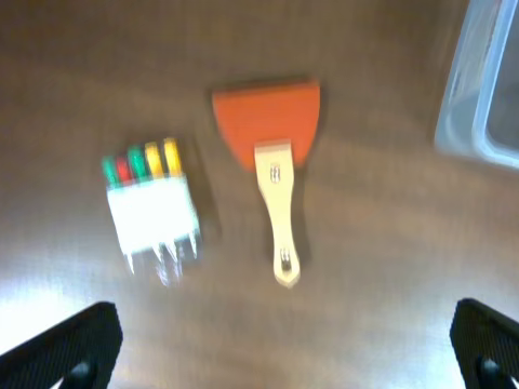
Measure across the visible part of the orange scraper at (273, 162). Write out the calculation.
Actual size ≈ 18.8 cm
Endpoints: (265, 86), (288, 287)
Size in the image = √((288 - 265)² + (287 - 86)²) = 202 px
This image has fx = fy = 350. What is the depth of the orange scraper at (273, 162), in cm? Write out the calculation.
Distance = focal length × actual size / size in the image = 350 × 18.8 / 202 = 32.6 cm
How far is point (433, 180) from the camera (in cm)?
34.2
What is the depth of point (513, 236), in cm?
34.7
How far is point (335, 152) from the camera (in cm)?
33.9
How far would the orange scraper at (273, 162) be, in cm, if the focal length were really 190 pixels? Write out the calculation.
Distance = focal length × actual size / size in the image = 190 × 18.8 / 202 = 17.7 cm
